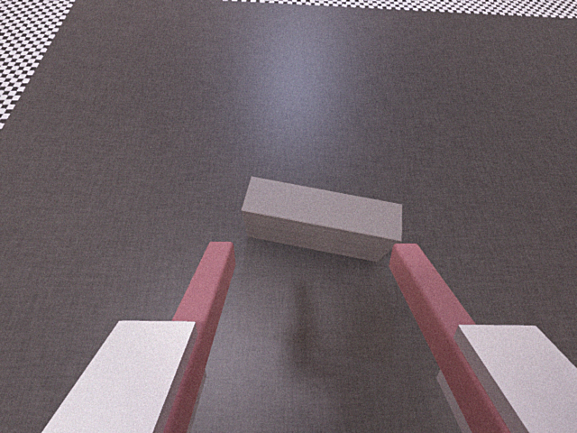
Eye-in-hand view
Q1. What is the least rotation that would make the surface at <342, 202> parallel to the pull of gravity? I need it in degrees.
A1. Roughly 90°

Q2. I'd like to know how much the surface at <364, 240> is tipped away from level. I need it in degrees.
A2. Roughly 90°

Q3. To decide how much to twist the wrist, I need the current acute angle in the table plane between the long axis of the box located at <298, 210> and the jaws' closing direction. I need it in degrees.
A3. Roughly 10°

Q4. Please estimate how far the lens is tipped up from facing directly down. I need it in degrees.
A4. Roughly 25°

